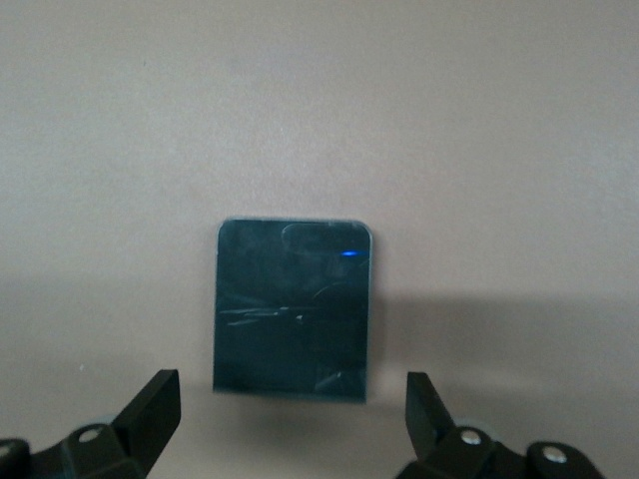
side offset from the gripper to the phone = 3mm left
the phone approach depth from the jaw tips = 20mm
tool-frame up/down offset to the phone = 26mm up
